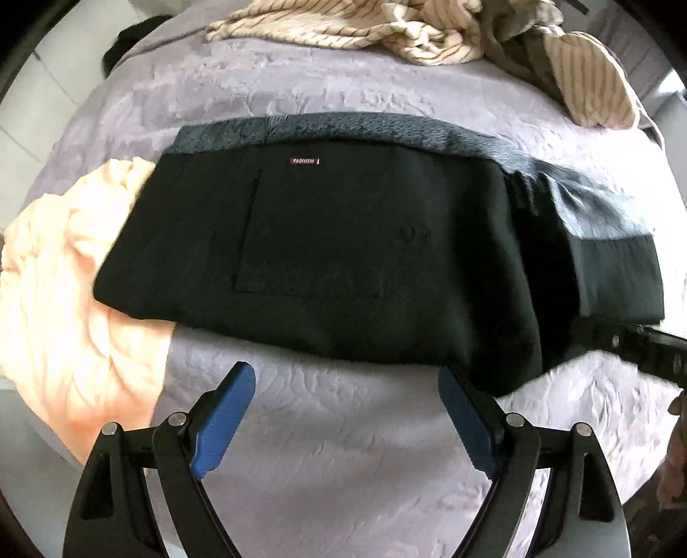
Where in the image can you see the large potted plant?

This image doesn't seem to have a large potted plant in it.

At which pixel can you see the pants, and how far away, in inches?

(343, 240), 7in

Tell me how far into the scene pixel (446, 319) sits, measured from the camera. No need to be exact.

6in.

